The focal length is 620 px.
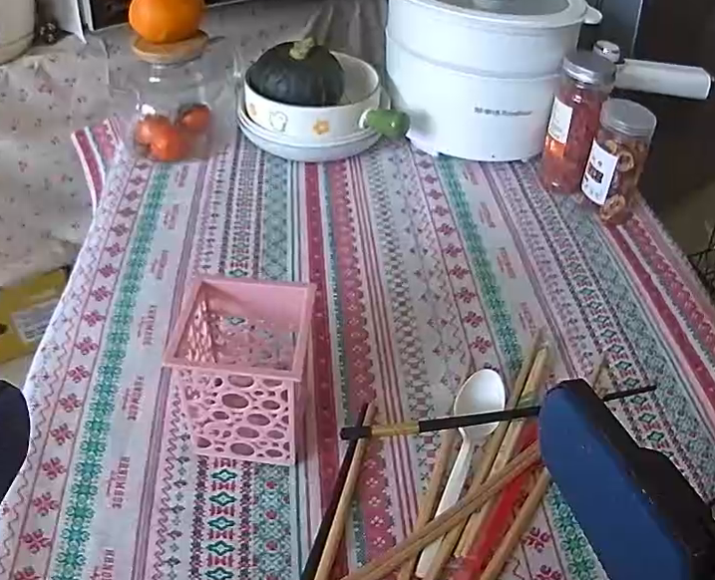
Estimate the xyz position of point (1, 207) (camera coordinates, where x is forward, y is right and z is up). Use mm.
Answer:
(726, -481, 101)

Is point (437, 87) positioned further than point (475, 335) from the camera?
Yes

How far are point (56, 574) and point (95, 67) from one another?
0.623 metres

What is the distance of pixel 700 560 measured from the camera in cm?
6.7

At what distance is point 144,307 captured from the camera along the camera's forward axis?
483 millimetres

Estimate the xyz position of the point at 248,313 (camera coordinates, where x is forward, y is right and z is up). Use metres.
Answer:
(0.392, -0.070, -0.016)

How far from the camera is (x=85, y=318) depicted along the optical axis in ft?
1.536

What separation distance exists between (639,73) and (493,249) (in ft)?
1.072

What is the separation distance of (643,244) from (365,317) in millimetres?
309

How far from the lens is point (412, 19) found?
0.592m

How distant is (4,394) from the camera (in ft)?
0.305

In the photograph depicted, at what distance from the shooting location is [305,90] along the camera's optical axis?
61.0cm

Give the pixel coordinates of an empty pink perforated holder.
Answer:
(240, 365)

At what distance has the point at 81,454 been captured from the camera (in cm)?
37.7

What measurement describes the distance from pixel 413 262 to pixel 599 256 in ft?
0.624

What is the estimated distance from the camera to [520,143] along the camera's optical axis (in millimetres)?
648

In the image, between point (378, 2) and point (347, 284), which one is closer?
point (347, 284)
